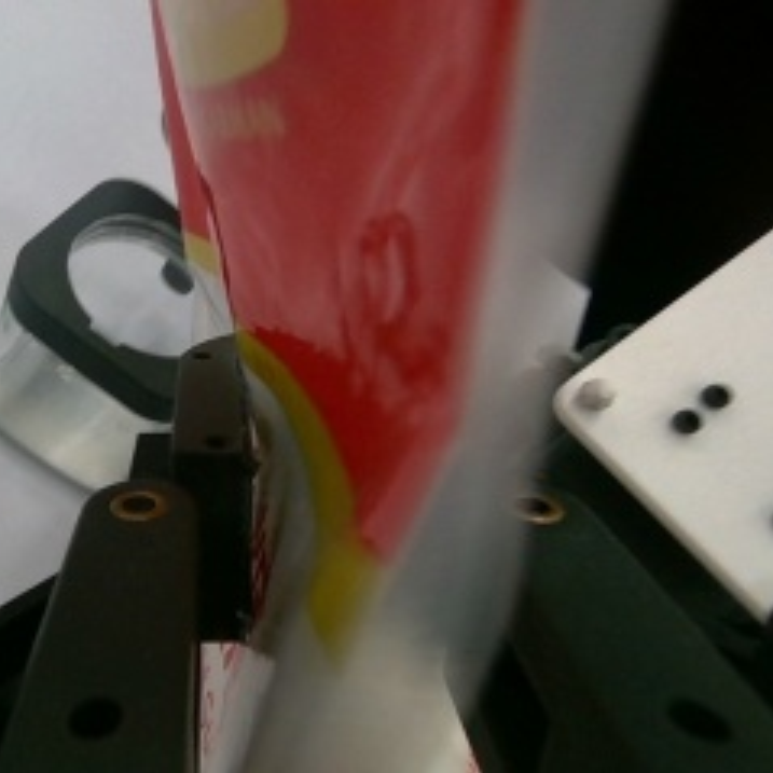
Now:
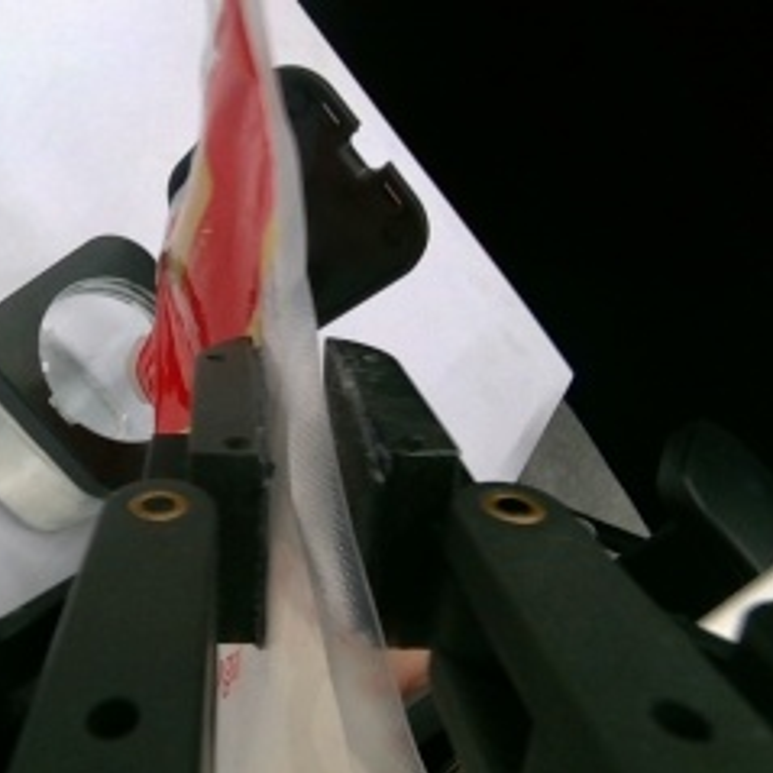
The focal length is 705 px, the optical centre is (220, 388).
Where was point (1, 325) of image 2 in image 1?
[30, 263]
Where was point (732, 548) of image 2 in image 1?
out of view
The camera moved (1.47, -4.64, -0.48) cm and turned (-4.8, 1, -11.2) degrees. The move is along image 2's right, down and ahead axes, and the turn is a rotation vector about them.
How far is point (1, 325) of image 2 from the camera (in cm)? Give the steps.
Same point in image 1: (30, 263)
Lens distortion: small
With the camera's turn undone = (30, 263) rotated by (4.8, -1, 11.2) degrees = (47, 164)
Parallax in y = 164 - 325 = -161 px
Pixels from centre = 164 - 388 = -224 px
Depth = (focal length * move down - pixels from centre * move ahead) / parallax = (705 * (-4.64) - (-224) * (-0.48)) / (-161) = (-3271.2 - 107.52) / (-161) = -3378.72 / (-161) = 21.0 cm
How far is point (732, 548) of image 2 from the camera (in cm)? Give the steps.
Same point in image 1: out of view, so can't triangulate
Estimated depth ~ 38.0 cm
